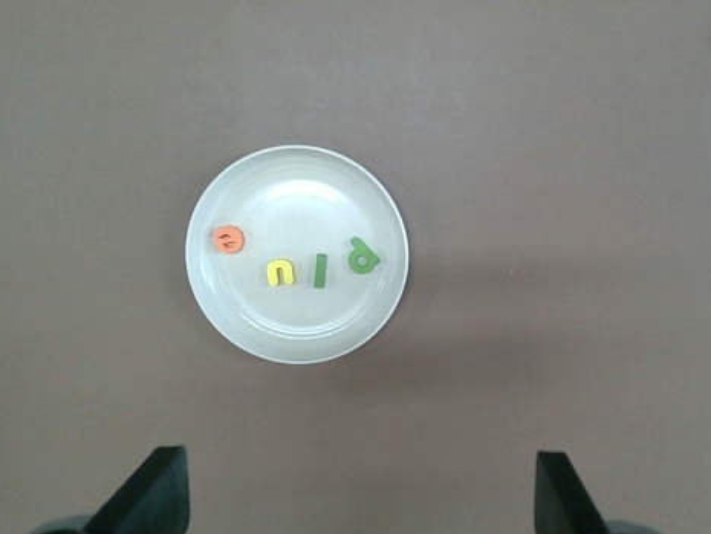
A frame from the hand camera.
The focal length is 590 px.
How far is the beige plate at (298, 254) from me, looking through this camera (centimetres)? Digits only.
55.5
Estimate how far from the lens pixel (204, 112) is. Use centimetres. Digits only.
54.3
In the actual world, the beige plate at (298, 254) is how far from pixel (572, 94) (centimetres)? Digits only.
29.1
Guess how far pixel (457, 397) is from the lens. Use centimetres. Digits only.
57.3
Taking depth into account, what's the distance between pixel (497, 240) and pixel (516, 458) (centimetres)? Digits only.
21.8
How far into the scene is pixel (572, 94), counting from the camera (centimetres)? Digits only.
51.9
